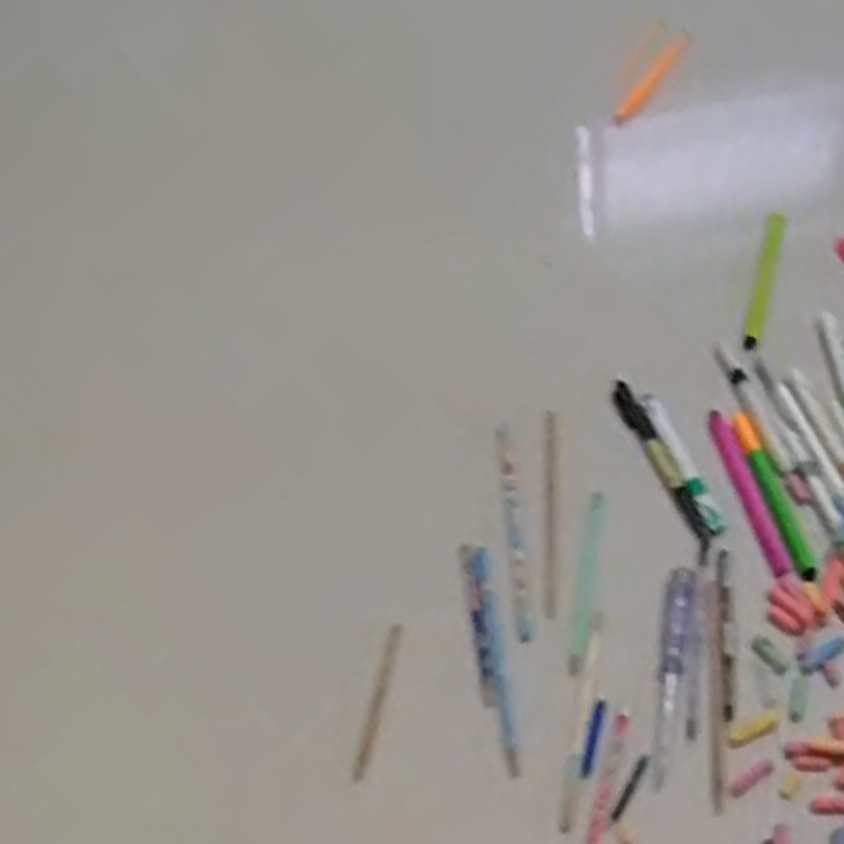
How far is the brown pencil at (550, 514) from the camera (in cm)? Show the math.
Opposite edges: (551, 411), (551, 619)
Actual span parallel to the image plane ≈ 15.4 cm
Apparent span = 619 − 411 = 208 px
Focal length ≈ 1200 px
Distance from the camera = focal length × actual span ÷ apparent span = 1200 × 15.4 ÷ 208 = 88.8 cm
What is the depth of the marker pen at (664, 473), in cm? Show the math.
Opposite edges: (612, 382), (711, 541)
Actual span parallel to the image plane ≈ 14.2 cm
Apparent span = √((711 − 612)² + (541 − 382)²) = 187 px
Distance from the camera = focal length × actual span ÷ apparent span = 1200 × 14.2 ÷ 187 = 91.1 cm
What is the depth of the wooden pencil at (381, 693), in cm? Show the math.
Opposite edges: (398, 623), (356, 781)
Actual span parallel to the image plane ≈ 11.2 cm
Apparent span = √((398 − 356)² + (781 − 623)²) = 163 px
Distance from the camera = focal length × actual span ÷ apparent span = 1200 × 11.2 ÷ 163 = 82.5 cm
